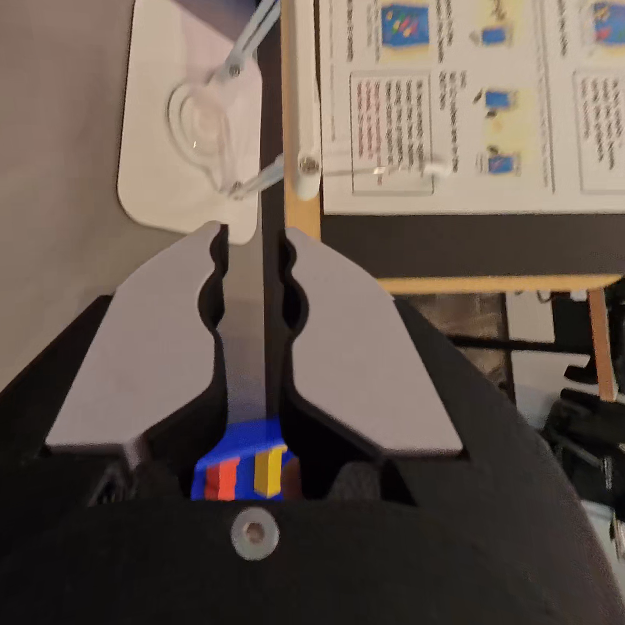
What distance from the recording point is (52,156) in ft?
0.870

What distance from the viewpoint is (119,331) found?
0.081 m

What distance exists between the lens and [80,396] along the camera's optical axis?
0.069 metres

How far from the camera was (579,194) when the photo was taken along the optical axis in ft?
0.913

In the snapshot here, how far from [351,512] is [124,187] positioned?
330 millimetres

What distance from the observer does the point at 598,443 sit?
366.0 cm

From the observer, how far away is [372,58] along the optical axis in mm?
255

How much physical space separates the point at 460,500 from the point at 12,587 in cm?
5.8

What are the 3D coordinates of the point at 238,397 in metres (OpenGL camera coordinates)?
(-0.082, -0.085, -0.430)

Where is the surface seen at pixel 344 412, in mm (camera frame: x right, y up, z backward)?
(5, -16, -74)

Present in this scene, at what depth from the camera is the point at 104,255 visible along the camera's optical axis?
30.3 cm

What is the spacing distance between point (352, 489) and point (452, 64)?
11.38 inches

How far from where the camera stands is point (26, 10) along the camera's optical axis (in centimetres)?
24.1

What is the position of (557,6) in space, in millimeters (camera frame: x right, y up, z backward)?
(164, 209, -269)

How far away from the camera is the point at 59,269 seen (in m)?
0.276
